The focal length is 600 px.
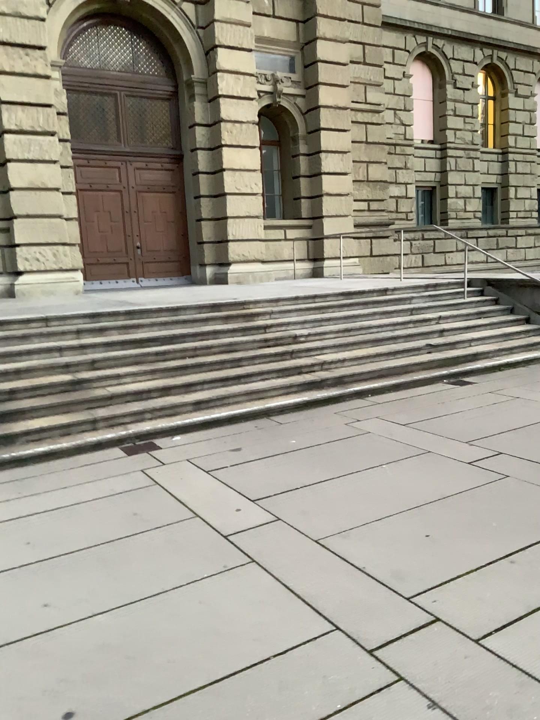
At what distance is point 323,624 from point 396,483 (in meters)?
1.79

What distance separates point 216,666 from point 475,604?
1204 millimetres

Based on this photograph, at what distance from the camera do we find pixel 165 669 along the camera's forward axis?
240 cm

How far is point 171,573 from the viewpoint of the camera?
3.15 m

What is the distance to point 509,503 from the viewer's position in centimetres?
384

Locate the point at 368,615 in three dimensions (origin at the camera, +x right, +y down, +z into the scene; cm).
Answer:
(45, 118, 268)

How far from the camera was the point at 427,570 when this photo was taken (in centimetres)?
305

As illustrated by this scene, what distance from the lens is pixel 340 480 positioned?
440 centimetres

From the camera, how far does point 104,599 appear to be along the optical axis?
294cm

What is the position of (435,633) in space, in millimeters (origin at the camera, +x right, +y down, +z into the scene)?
(710, 1193, 2537)

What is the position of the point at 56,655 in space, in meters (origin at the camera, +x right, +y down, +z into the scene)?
(-0.90, 1.29, 2.54)

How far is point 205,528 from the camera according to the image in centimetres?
369

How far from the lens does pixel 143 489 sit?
444 centimetres

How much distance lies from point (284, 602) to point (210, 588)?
0.40 m

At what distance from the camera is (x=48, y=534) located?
3738mm
